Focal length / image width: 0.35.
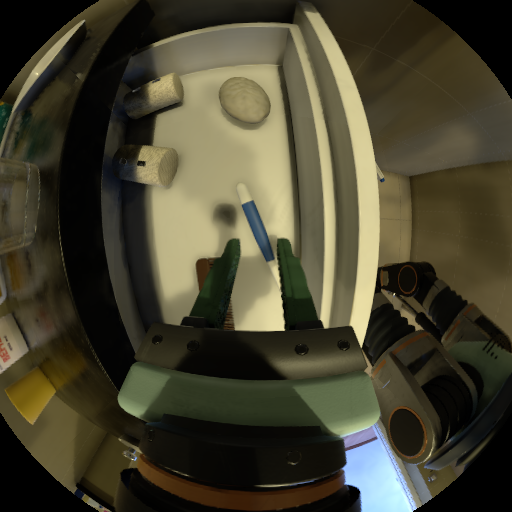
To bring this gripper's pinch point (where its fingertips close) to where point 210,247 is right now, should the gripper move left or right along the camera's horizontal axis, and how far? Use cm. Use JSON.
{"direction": "left", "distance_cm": 5.6}

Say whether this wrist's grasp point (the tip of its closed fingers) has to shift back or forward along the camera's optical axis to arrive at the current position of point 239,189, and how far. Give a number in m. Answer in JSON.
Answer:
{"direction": "forward", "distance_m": 0.019}

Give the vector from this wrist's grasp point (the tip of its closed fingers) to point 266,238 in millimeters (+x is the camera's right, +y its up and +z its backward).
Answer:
(9, 10, -28)

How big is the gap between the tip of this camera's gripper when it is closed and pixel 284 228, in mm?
52

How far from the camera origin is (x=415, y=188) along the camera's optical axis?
741 mm

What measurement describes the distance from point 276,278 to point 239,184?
114 mm

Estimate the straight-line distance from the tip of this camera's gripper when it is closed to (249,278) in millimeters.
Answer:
60

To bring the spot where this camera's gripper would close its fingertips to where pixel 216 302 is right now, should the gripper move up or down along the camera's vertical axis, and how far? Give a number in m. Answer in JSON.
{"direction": "down", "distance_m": 0.033}

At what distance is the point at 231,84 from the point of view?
14.2 cm

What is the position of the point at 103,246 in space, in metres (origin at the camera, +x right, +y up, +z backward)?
(-0.106, 0.007, -0.094)

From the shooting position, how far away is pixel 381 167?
73.2 centimetres

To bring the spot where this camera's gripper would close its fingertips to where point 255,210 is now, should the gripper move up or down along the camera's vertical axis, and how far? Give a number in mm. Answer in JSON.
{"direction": "up", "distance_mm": 40}

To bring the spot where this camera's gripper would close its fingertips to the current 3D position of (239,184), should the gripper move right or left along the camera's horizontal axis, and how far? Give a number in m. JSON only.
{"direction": "left", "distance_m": 0.021}

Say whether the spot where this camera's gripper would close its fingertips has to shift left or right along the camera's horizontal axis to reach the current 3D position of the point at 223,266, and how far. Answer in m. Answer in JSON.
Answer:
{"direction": "left", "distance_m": 0.025}

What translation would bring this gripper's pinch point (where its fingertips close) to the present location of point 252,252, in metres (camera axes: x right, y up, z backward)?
(-0.007, -0.005, -0.041)

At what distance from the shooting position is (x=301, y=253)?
20.8 centimetres

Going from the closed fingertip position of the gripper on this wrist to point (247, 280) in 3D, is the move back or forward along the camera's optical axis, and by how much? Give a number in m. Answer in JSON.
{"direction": "forward", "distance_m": 0.048}

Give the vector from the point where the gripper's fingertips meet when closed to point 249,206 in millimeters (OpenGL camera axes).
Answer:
(-10, 44, -21)
